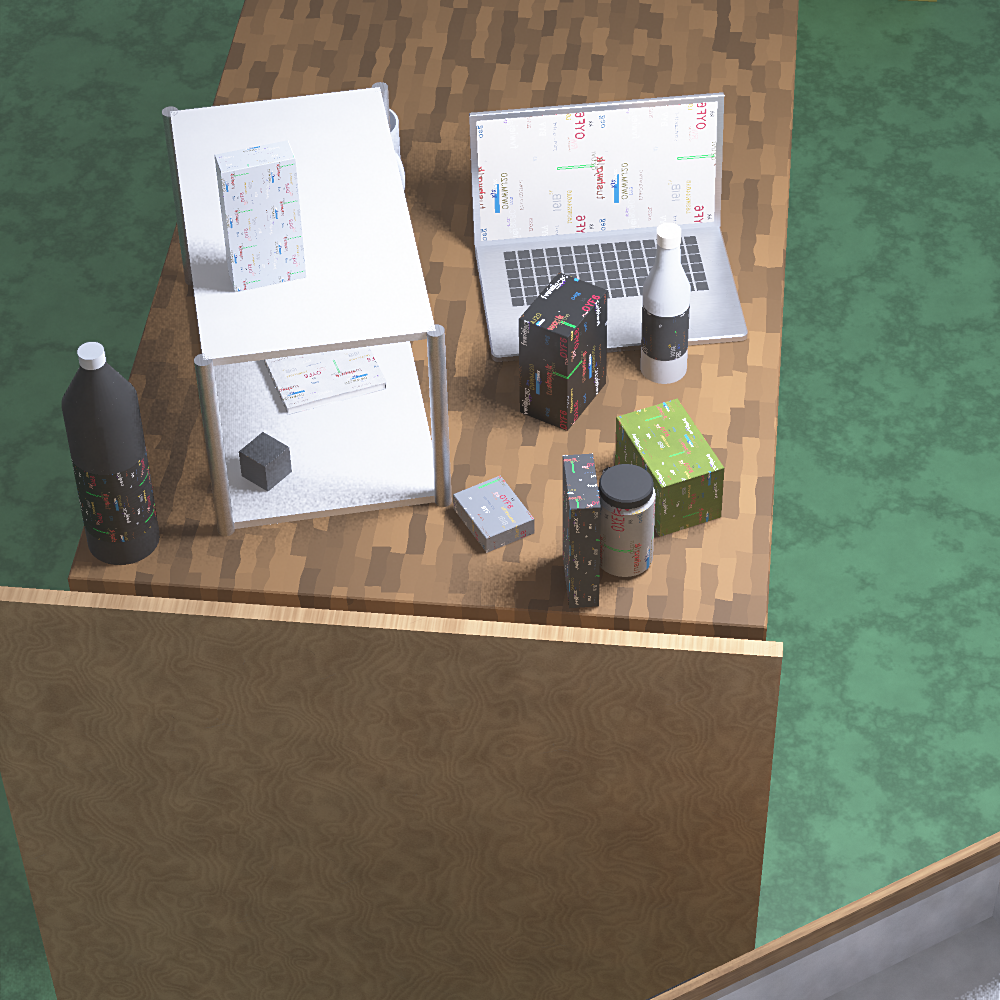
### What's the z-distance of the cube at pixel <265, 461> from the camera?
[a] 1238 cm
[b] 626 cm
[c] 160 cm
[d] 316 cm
d

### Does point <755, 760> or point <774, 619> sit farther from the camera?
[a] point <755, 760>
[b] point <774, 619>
b

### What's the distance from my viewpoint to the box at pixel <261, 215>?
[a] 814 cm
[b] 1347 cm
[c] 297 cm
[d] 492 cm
c

